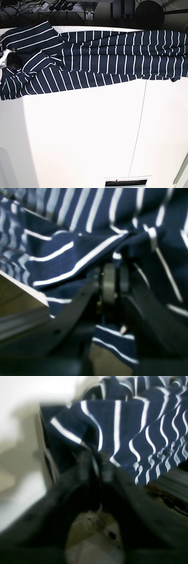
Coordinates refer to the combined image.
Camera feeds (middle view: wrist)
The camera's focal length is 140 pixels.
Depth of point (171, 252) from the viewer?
Approx. 4.9 inches.
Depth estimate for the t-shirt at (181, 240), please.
Approx. 4.7 inches.
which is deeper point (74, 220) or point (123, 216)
Point (74, 220).
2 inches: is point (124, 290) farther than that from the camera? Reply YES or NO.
YES.
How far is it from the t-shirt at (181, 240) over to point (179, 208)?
Approx. 1.2 inches.
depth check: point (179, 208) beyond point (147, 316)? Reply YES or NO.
YES.
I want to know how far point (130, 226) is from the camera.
Approx. 6.1 inches.
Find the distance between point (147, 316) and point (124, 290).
Approx. 1.0 inches.
